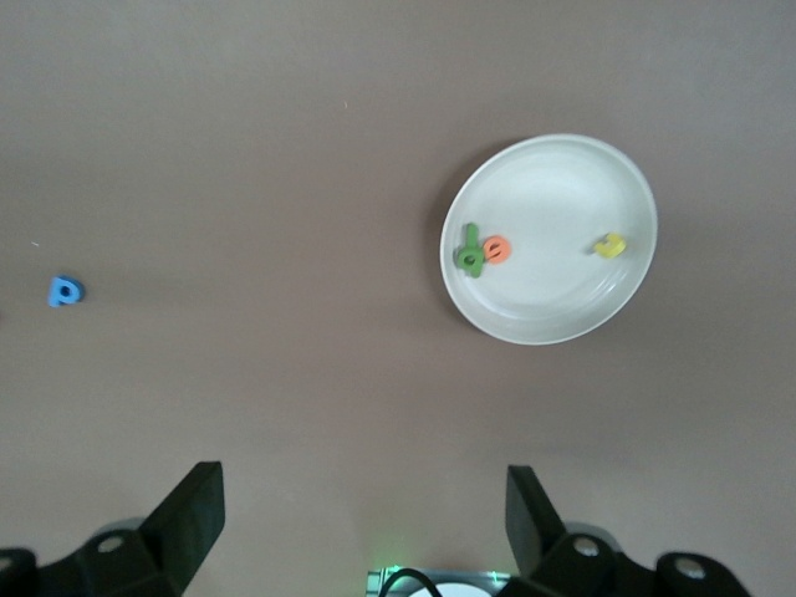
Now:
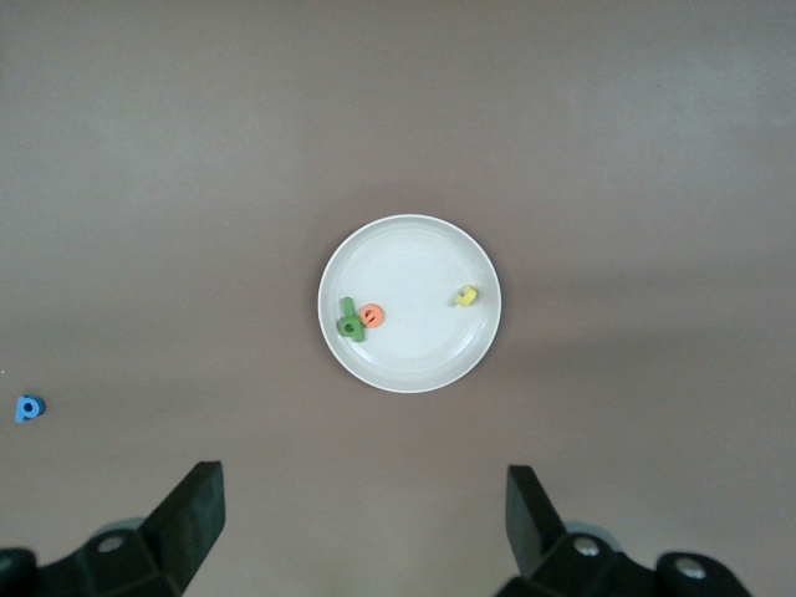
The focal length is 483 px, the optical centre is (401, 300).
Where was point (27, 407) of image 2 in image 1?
[64, 291]
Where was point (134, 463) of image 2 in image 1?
[184, 371]
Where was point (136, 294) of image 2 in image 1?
[215, 176]
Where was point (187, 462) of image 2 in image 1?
[245, 378]
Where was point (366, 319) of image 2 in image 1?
[490, 252]
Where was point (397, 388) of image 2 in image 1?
[504, 336]
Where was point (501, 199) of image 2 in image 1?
[683, 137]
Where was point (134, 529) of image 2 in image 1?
on the gripper
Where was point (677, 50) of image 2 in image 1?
out of view
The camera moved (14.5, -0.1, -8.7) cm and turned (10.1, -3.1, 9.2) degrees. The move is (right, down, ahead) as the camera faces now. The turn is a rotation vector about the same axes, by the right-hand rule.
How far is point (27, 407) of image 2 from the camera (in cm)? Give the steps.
Same point in image 1: (64, 291)
Lens distortion: small
Corrected for the turn = (64, 291) rotated by (-10.1, 3.1, -9.2) degrees = (104, 427)
Parallax in x = 104 - 27 = 77 px
Pixels from centre = 104 - 401 = -297 px
Depth = (focal length * move right - pixels from centre * move ahead) / parallax = (483 * 14.5 - (-297) * (-8.7)) / 77 = (7003.5 - 2583.9) / 77 = 4419.6 / 77 = 57.4 cm
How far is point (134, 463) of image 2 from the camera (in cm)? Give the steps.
Same point in image 1: (184, 371)
Lens distortion: small
Corrected for the turn = (184, 371) rotated by (-10.1, 3.1, -9.2) degrees = (226, 492)
Parallax in x = 226 - 134 = 92 px
Pixels from centre = 226 - 401 = -175 px
Depth = (focal length * move right - pixels from centre * move ahead) / parallax = (483 * 14.5 - (-175) * (-8.7)) / 92 = (7003.5 - 1522.5) / 92 = 5481 / 92 = 59.6 cm
